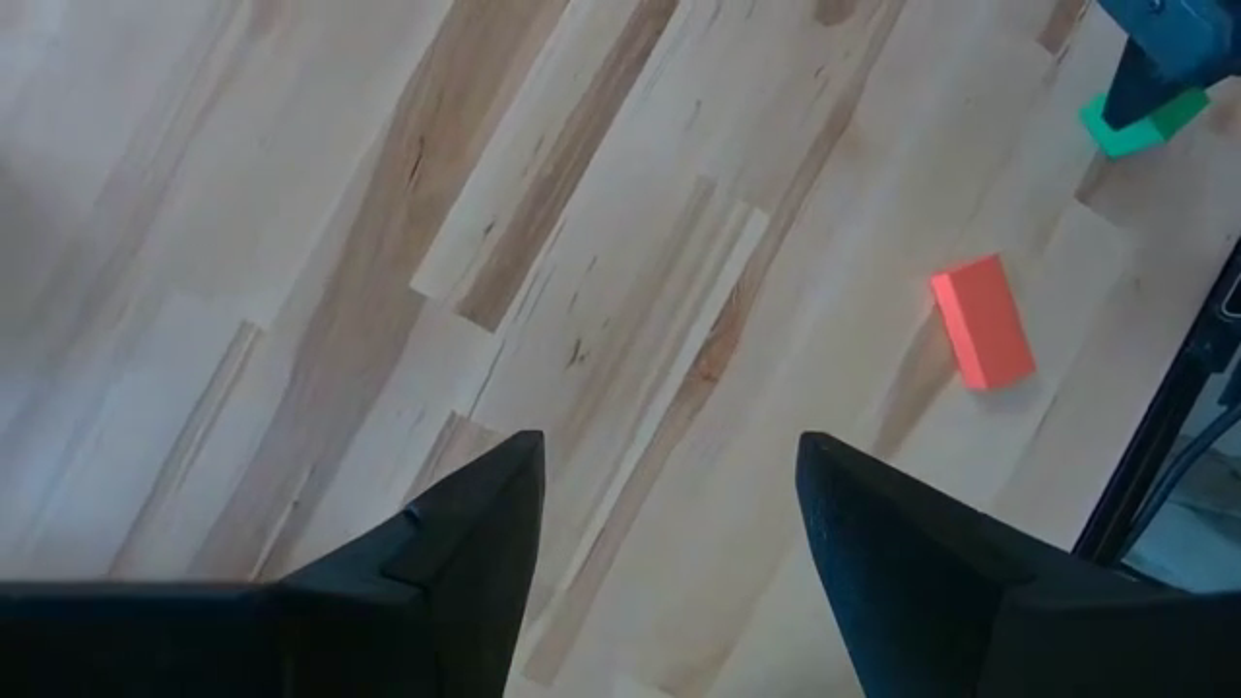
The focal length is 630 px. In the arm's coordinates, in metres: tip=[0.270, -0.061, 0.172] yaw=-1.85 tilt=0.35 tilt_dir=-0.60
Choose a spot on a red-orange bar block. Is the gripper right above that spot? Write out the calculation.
Red-orange bar block: at (972, 289)
Going straight down, the gripper lands at: (602, 391)
Gap right in the picture ~ 0.178 m
Gap up in the picture ~ 0.048 m
Picture right, in the arm's axes = (cos(yaw), sin(yaw)) = (cos(-1.85), sin(-1.85)) = (-0.276, -0.961)
Picture up, in the arm's axes = (-sin(yaw), cos(yaw)) = (0.961, -0.276)
Move = gap right * picture right + gap up * picture up = 0.178 * (-0.276, -0.961) + 0.048 * (0.961, -0.276) = (-0.003, -0.184) m
Target = tip + move = (0.270, -0.061) + (-0.003, -0.184) = (0.267, -0.245) m
Distance to move = sqrt((-0.003)**2 + (-0.184)**2) = 0.184 m
Lined up (within 0.02 m)? 0.184 >= 0.02, so no
